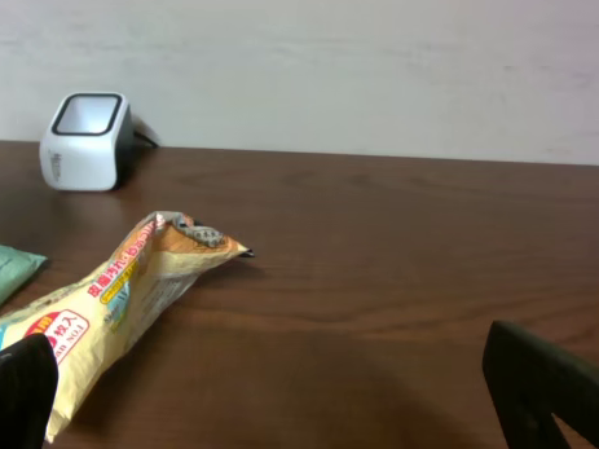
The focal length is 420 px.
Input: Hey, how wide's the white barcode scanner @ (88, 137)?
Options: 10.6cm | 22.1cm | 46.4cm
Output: 10.6cm
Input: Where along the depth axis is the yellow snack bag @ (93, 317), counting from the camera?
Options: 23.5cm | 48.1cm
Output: 23.5cm
